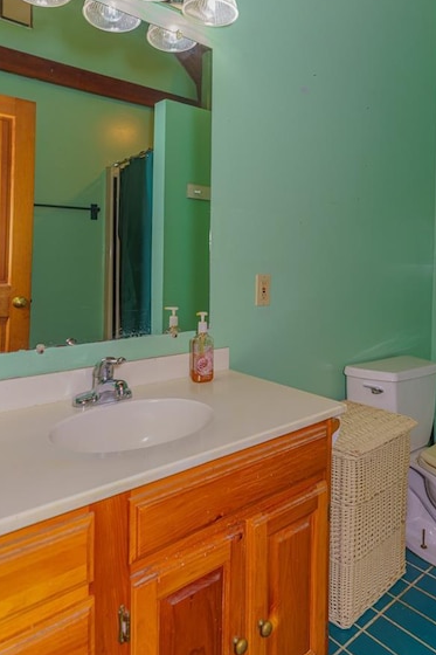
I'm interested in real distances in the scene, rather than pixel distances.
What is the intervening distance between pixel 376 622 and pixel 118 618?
1133 millimetres

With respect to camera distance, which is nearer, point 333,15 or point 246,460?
point 246,460

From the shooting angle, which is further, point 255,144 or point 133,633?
point 255,144

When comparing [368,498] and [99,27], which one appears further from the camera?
[368,498]

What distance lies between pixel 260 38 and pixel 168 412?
135 cm

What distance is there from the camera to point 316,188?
1837mm

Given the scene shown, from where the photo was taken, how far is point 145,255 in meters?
1.44

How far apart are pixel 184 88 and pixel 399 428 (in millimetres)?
1432

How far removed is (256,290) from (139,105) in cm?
75

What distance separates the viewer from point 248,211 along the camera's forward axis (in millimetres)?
1625

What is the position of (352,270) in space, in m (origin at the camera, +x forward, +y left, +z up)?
(2.05, -0.62, 0.27)

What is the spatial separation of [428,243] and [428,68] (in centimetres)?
96

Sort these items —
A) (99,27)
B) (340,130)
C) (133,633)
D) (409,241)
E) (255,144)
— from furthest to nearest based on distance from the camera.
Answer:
(409,241) → (340,130) → (255,144) → (99,27) → (133,633)

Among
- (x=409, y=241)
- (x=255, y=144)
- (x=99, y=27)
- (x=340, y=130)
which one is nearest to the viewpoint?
(x=99, y=27)

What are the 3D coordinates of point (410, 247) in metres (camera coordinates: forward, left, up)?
(2.34, -1.03, 0.44)

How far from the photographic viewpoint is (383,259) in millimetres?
2199

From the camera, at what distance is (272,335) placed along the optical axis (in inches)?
70.0

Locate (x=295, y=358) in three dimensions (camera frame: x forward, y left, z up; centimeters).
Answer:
(187, -32, -11)

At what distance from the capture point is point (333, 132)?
6.14 feet

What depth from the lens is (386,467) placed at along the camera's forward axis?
5.57 feet

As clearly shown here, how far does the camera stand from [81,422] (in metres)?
1.20

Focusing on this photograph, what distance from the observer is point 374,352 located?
7.33 ft

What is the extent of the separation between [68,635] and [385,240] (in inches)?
77.1
